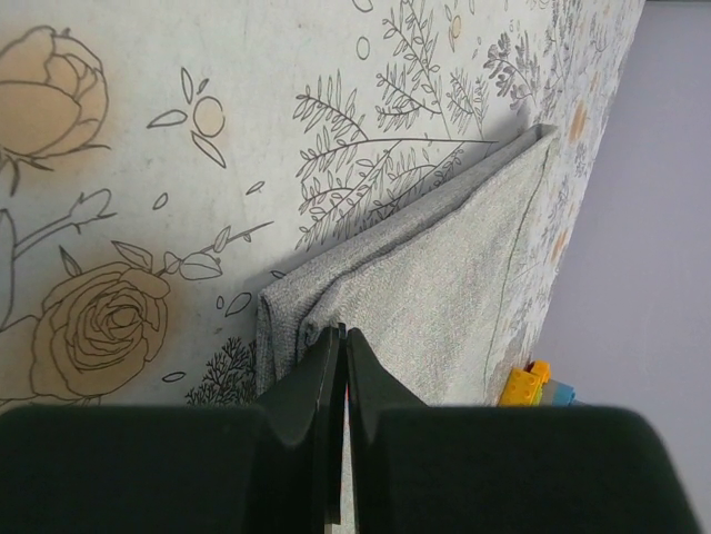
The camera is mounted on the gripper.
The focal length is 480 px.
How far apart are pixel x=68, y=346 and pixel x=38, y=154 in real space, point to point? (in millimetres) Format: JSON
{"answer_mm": 32}
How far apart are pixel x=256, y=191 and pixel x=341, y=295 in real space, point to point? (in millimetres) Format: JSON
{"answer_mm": 44}
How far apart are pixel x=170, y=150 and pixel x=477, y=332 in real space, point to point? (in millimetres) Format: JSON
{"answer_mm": 254}
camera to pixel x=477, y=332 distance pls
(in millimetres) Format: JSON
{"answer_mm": 306}
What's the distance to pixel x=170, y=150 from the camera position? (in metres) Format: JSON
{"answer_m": 0.086}
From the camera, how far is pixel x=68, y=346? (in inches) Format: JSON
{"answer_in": 3.1}
